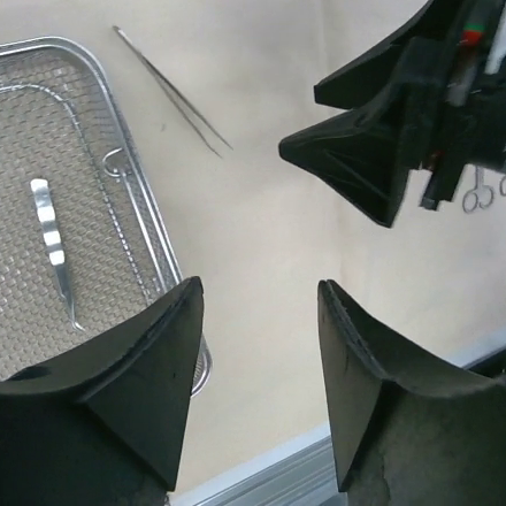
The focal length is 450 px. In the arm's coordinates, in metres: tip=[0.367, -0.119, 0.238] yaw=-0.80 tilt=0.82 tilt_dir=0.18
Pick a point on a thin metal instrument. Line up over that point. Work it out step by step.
Thin metal instrument: at (40, 186)
Where the gripper would land: (123, 197)
Offset right in the image ≈ -0.054 m
Offset up in the image ≈ 0.011 m
Image right, in the arm's axes = (cos(yaw), sin(yaw)) = (cos(-0.80), sin(-0.80)) = (0.697, -0.717)
Image up, in the arm's axes = (-sin(yaw), cos(yaw)) = (0.717, 0.697)
Move = offset right · image right + offset up · image up = -0.054 · (0.697, -0.717) + 0.011 · (0.717, 0.697) = (-0.030, 0.046) m
Target = tip + move = (0.367, -0.119) + (-0.030, 0.046) = (0.337, -0.073) m
Length of the move = √((-0.030)² + 0.046²) = 0.055 m
Already lined up (within 0.02 m)? 0.055 ≥ 0.02, so no
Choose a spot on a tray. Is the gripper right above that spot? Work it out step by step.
Tray: at (7, 115)
Where the gripper would land: (123, 197)
Offset right in the image ≈ -0.069 m
Offset up in the image ≈ 0.058 m
Image right, in the arm's axes = (cos(yaw), sin(yaw)) = (cos(-0.80), sin(-0.80)) = (0.697, -0.717)
Image up, in the arm's axes = (-sin(yaw), cos(yaw)) = (0.717, 0.697)
Move = offset right · image right + offset up · image up = -0.069 · (0.697, -0.717) + 0.058 · (0.717, 0.697) = (-0.007, 0.090) m
Target = tip + move = (0.367, -0.119) + (-0.007, 0.090) = (0.360, -0.029) m
Length of the move = √((-0.007)² + 0.090²) = 0.090 m
Lined up (within 0.02 m)? 0.090 ≥ 0.02, so no
